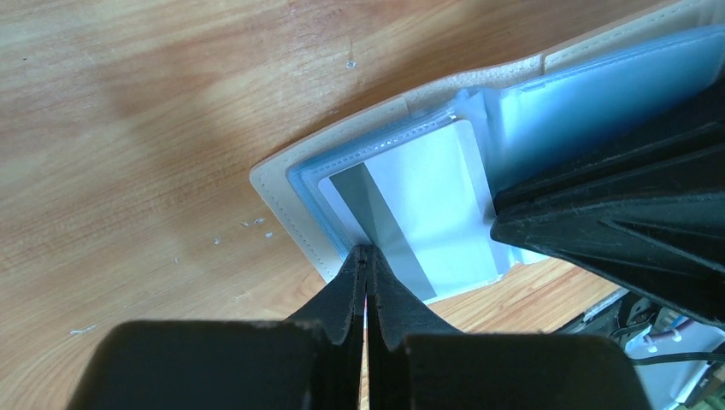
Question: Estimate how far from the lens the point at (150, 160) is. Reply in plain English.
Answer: The camera is separated from the point at (150, 160) by 4.3 inches.

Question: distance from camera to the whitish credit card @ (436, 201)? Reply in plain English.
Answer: In camera coordinates, the whitish credit card @ (436, 201) has a depth of 5.3 inches.

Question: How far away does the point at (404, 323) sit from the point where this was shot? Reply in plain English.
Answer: From the viewpoint of this photo, the point at (404, 323) is 3.0 inches away.

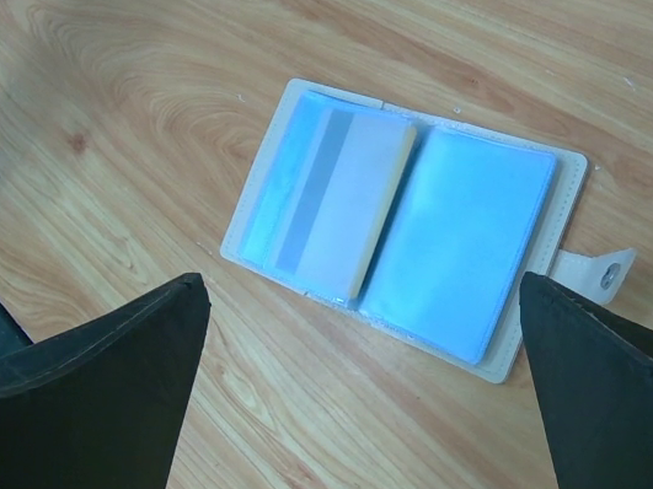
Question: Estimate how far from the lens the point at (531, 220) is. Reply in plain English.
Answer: The camera is separated from the point at (531, 220) by 8.5 inches.

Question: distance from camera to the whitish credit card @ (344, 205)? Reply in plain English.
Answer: In camera coordinates, the whitish credit card @ (344, 205) has a depth of 10.0 inches.

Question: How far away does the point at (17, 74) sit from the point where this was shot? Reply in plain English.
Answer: From the viewpoint of this photo, the point at (17, 74) is 15.6 inches away.

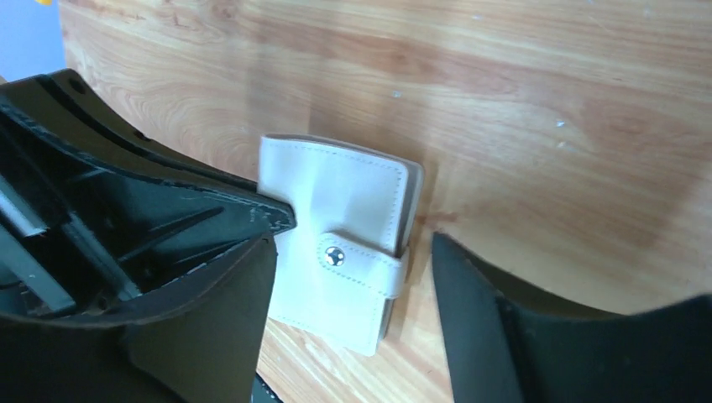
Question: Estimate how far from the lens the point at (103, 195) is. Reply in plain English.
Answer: The camera is separated from the point at (103, 195) by 6.1 inches.

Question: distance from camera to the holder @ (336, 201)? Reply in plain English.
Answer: In camera coordinates, the holder @ (336, 201) has a depth of 6.7 inches.

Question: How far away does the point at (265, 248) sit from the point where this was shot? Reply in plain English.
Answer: From the viewpoint of this photo, the point at (265, 248) is 5.3 inches away.

